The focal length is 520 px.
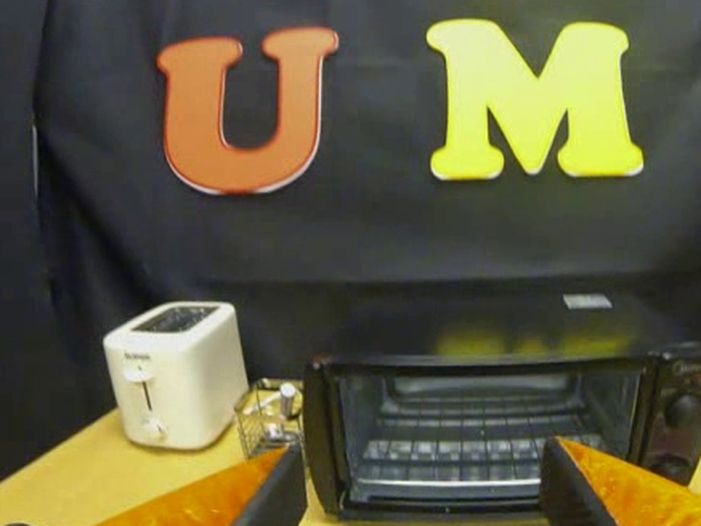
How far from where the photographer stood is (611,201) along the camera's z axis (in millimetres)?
688

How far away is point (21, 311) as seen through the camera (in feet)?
2.460

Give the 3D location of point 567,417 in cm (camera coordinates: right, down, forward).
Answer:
(22.9, 19.7, 50.1)

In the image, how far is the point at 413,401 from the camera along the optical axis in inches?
22.87

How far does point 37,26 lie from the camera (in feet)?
2.323

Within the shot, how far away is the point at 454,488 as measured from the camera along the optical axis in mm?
411

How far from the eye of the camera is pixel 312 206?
773 millimetres

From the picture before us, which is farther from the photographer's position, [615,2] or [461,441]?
[615,2]

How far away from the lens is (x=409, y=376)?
37.8 cm

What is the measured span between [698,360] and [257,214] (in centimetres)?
64.3

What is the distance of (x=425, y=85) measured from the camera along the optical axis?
726 mm

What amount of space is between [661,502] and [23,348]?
0.927 meters

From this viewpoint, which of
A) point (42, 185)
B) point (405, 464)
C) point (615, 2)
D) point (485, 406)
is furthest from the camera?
point (42, 185)

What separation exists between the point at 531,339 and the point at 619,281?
1.235 feet

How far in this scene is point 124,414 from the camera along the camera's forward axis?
21.35 inches

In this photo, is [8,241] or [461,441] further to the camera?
[8,241]

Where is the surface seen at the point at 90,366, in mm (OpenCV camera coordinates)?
(-504, 228, 879)

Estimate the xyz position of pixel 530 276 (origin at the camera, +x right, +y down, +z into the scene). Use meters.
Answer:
(0.262, 0.025, 0.719)

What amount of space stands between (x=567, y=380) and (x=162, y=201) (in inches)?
26.61

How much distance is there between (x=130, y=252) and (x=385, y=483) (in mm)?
608

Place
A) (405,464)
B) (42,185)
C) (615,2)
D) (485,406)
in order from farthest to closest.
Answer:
(42,185) > (615,2) > (485,406) > (405,464)

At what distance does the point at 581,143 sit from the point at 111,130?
76.5cm
